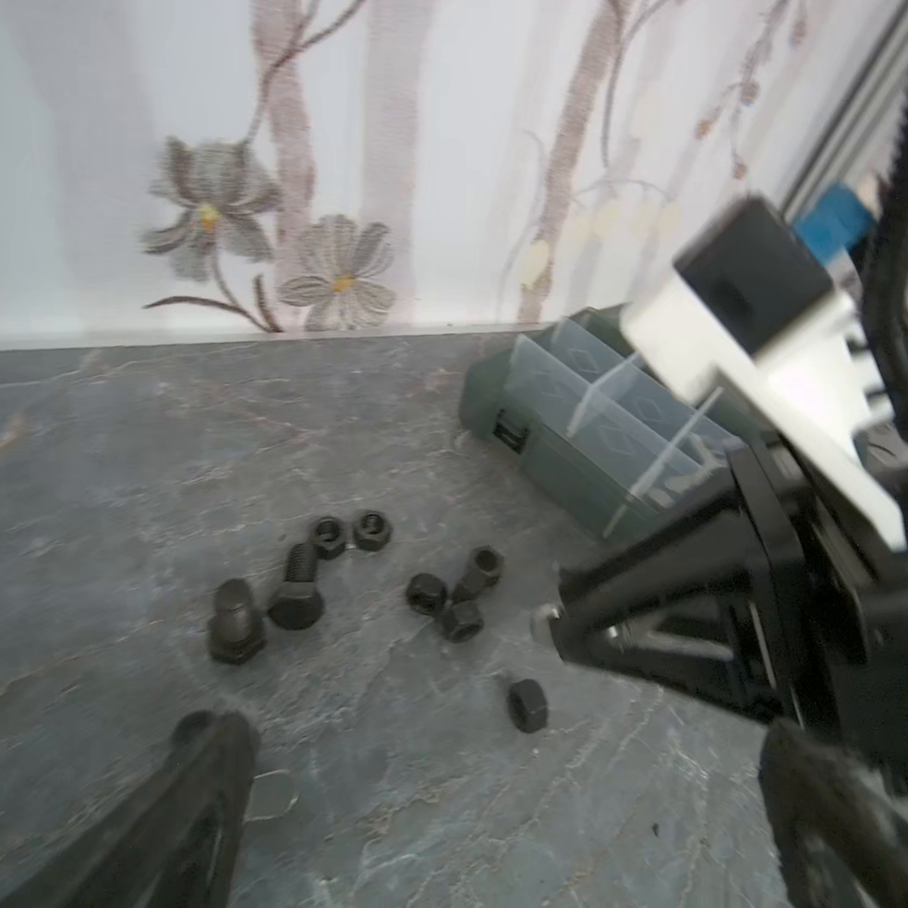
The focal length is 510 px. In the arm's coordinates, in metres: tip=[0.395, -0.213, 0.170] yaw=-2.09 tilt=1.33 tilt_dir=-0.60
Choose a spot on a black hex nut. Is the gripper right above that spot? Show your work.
Black hex nut: pixel (523, 698)
Where the gripper would land: below the picture
Offset right in the picture ≈ 0.054 m
Offset up in the picture ≈ 0.076 m
Picture right, in the arm's axes = (cos(yaw), sin(yaw)) = (cos(-2.09), sin(-2.09)) = (-0.496, -0.868)
Picture up, in the arm's axes = (-sin(yaw), cos(yaw)) = (0.868, -0.496)
Move = offset right × picture right + offset up × picture up = 0.054 × (-0.496, -0.868) + 0.076 × (0.868, -0.496) = (0.039, -0.085) m
Target = tip + move = (0.395, -0.213) + (0.039, -0.085) = (0.434, -0.298) m
Length of the move = √(0.039² + (-0.085)²) = 0.094 m
Lined up (within 0.02 m)? 0.094 ≥ 0.02, so no
